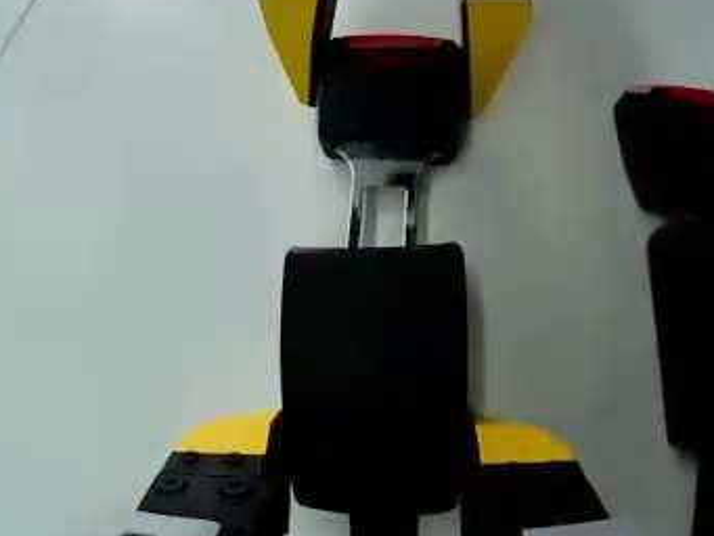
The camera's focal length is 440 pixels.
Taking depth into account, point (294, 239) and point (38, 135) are 16.0 centimeters apart.
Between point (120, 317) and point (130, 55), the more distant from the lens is point (130, 55).
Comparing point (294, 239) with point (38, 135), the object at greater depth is point (38, 135).
